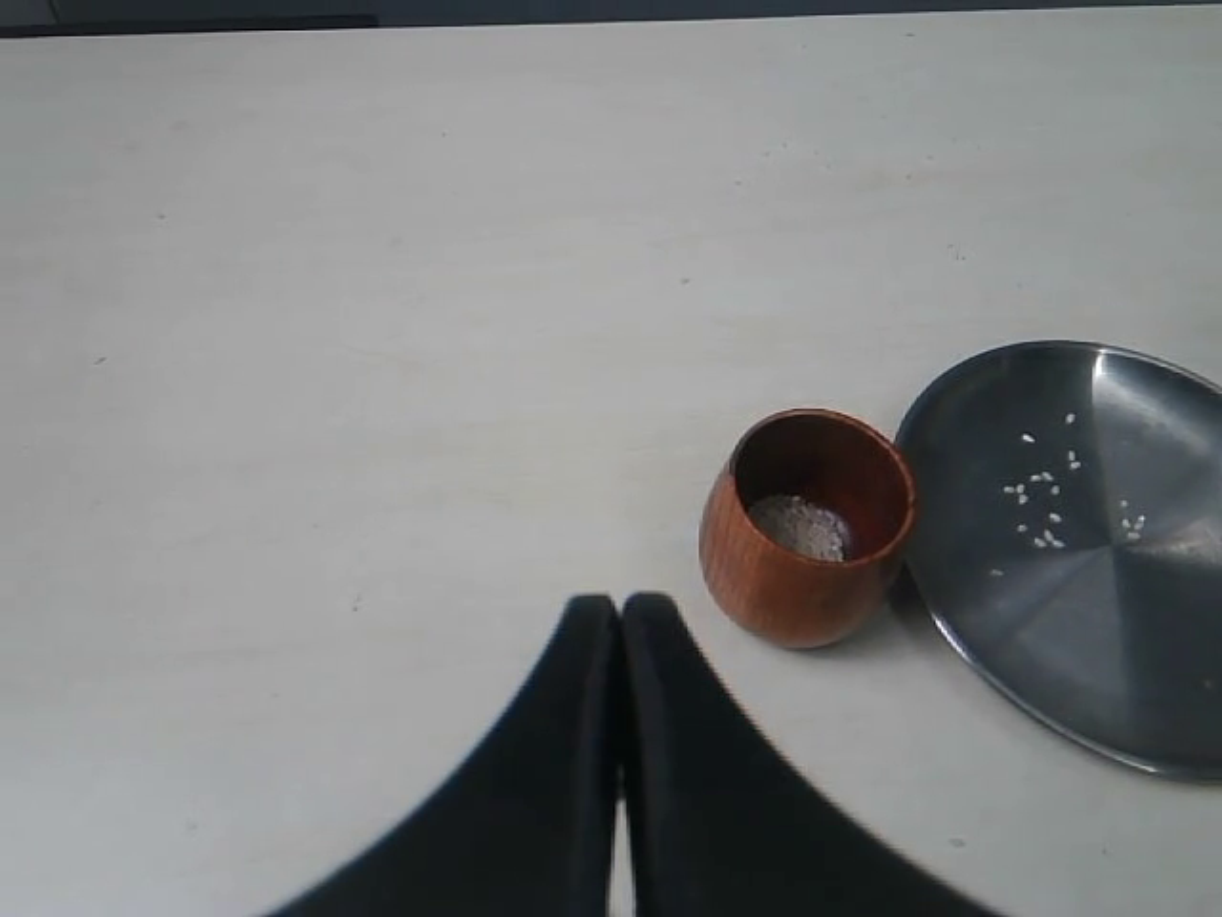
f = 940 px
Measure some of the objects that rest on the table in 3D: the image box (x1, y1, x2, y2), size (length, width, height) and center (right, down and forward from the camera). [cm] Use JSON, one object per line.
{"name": "brown cup", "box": [699, 409, 916, 648], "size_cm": [7.4, 7.0, 8.0], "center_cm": [7.2, 3.2, 37.2]}

